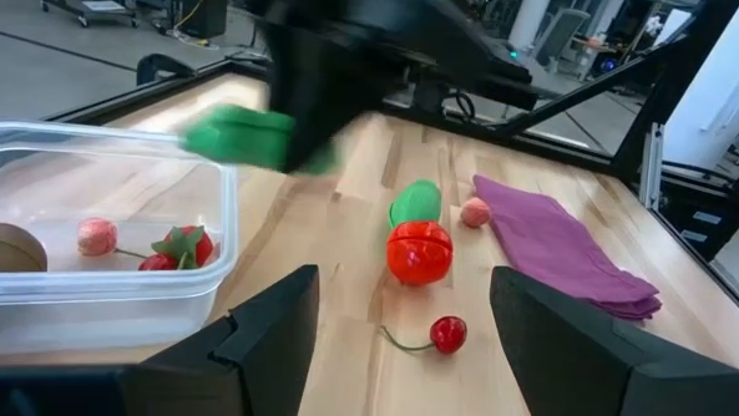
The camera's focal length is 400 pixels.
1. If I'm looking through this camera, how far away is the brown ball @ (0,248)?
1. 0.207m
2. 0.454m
1. 0.207m
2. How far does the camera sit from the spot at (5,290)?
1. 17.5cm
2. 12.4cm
1. 17.5cm
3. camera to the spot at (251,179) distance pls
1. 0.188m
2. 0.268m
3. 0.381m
3. 0.381m
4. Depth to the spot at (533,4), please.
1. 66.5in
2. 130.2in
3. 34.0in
2. 130.2in
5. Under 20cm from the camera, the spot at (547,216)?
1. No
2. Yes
1. No
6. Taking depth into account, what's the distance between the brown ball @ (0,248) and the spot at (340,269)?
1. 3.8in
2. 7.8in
2. 7.8in
